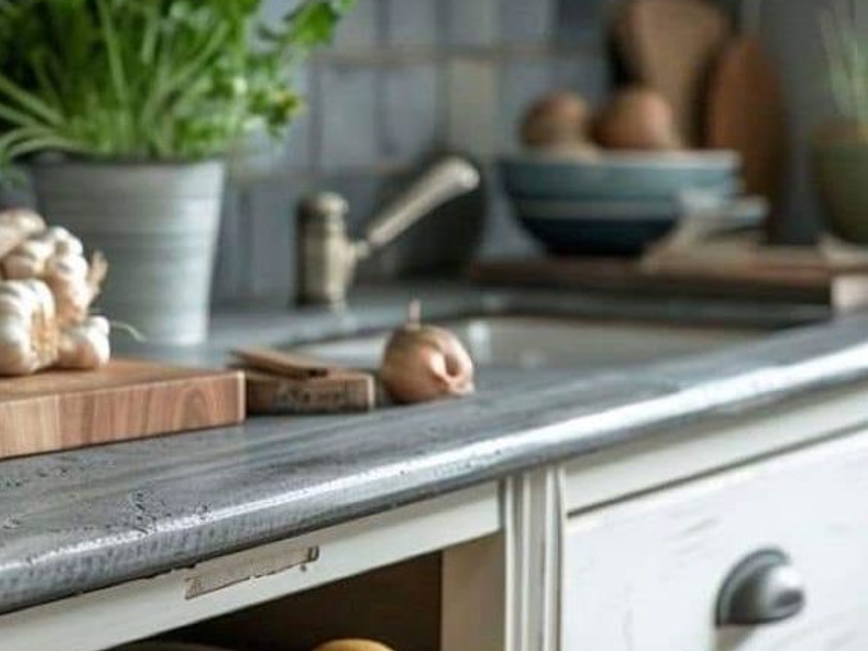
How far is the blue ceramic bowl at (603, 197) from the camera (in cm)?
251.4
